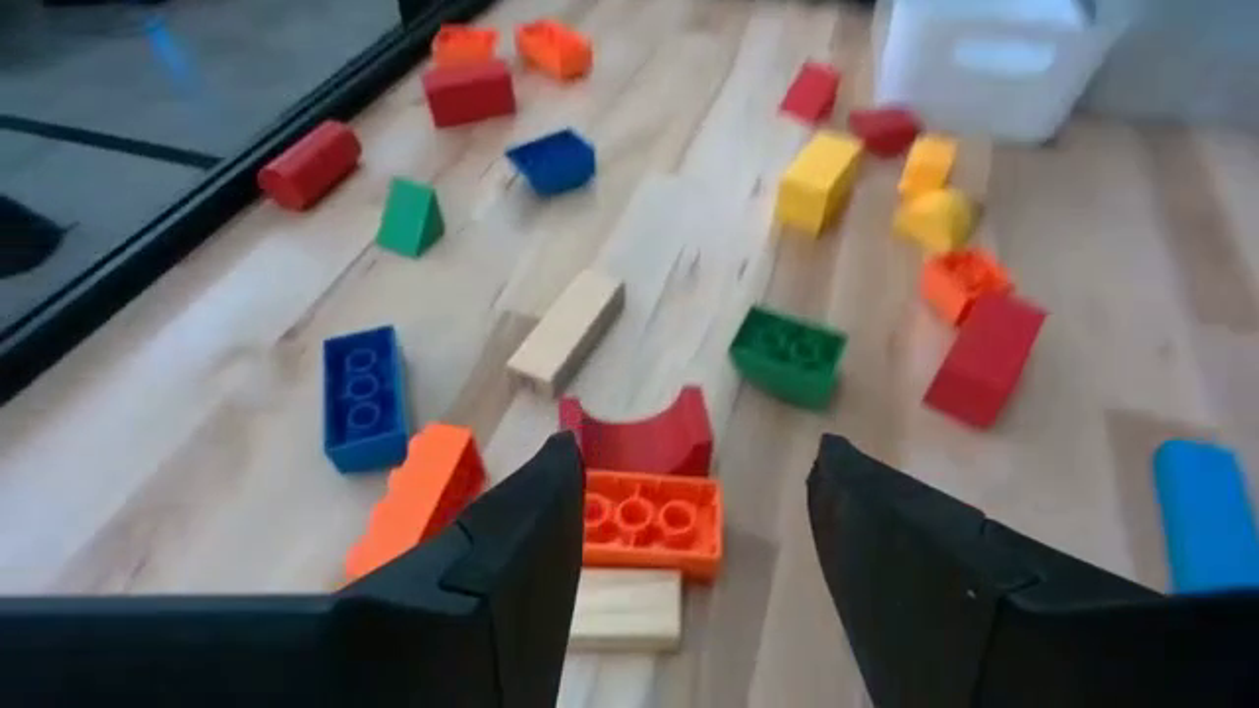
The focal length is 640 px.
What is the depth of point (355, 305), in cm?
33.8
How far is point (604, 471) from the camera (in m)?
0.26
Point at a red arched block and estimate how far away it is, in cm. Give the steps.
Position in the image: (661, 443)
Edges: (569, 430), (711, 430)
Apparent size = 711 − 569 = 142 px
Real size ≈ 5.5 cm
Depth = focal length × real size / apparent size = 640 × 5.5 / 142 = 24.8 cm
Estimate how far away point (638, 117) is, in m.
0.46
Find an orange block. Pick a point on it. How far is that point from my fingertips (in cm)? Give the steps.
Where the fingertips would meet: at (694, 471), depth ≈ 11.0 cm
Orange block: at (654, 512), depth ≈ 24.5 cm
Forward = object depth − fingertip depth = 24.5 − 11.0 = 13.5 cm
Right of the fingertips ≈ -0.3 cm
Down from the fingertips ≈ 3.9 cm
Total distance = √(forward² + right² + down²) = √(13.5² + (-0.3)² + 3.9²) = 14.1 cm
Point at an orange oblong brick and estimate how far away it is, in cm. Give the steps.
Position in the image: (964, 274)
Edges: (927, 302), (995, 259)
Apparent size = √((995 − 927)² + (302 − 259)²) = 80 px
Real size ≈ 4.0 cm
Depth = focal length × real size / apparent size = 640 × 4.0 / 80 = 32.0 cm
